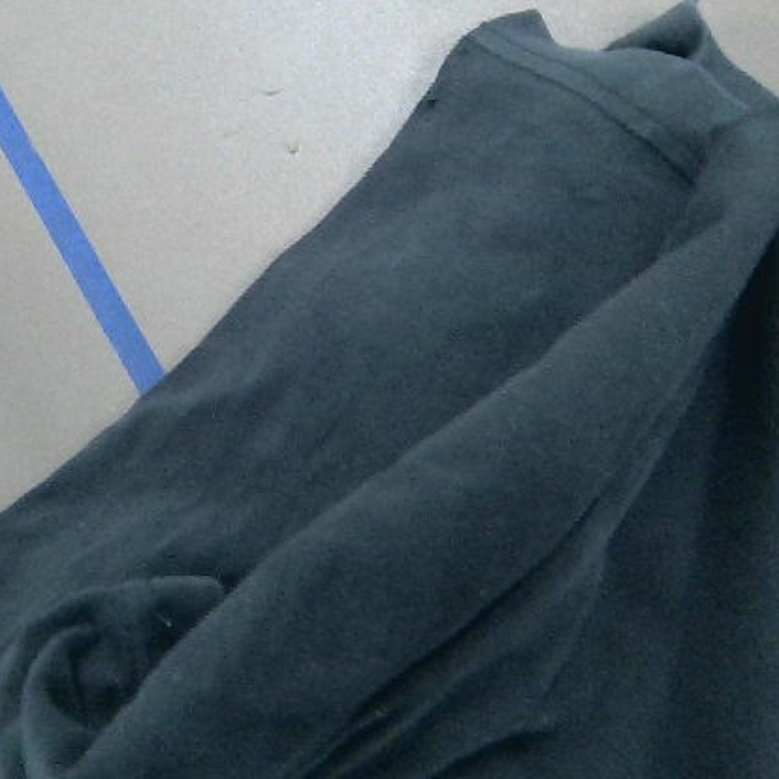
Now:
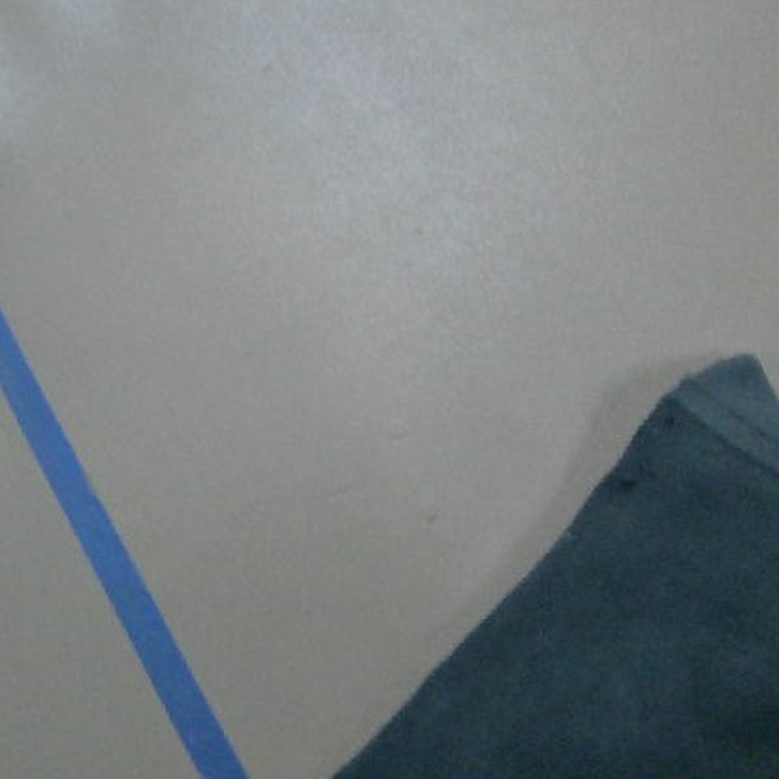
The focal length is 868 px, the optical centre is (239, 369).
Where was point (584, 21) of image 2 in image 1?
out of view
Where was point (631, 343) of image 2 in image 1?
[452, 14]
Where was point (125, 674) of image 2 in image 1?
[55, 274]
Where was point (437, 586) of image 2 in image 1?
[294, 197]
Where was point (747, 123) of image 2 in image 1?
out of view
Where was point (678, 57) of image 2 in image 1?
out of view
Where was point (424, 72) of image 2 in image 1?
out of view
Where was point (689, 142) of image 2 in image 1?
out of view
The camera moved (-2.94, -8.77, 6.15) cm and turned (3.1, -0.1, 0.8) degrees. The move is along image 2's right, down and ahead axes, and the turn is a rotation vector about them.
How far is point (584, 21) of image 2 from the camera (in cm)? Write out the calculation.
Same point in image 1: out of view, so can't triangulate
Depth: about 23.1 cm
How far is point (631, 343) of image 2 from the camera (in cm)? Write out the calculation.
Same point in image 1: (452, 14)
Lens distortion: small
Without the rotation = (452, 14) rotated by (-3.1, 0.1, -0.8) degrees = (445, 65)
Parallax in y = 65 - 343 = -278 px
Pixels from centre = 65 - 369 = -304 px
Depth = (focal length * move down - pixels from centre * move ahead) / parallax = (868 * (-8.77) - (-304) * 6.15) / (-278) = (-7612.36 - (-1869.6)) / (-278) = -5742.76 / (-278) = 20.7 cm
